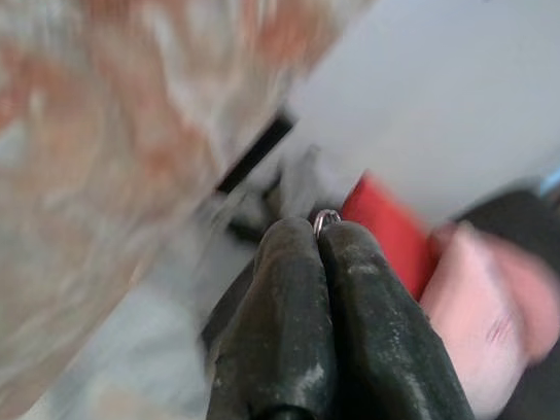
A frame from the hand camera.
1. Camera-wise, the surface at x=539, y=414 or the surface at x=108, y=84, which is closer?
The surface at x=108, y=84
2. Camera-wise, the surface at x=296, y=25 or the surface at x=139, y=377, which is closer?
The surface at x=296, y=25
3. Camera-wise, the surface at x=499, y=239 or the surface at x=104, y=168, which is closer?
The surface at x=104, y=168
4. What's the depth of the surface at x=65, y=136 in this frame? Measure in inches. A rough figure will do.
10 in
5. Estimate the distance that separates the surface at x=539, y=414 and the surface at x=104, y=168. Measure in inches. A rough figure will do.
38 in
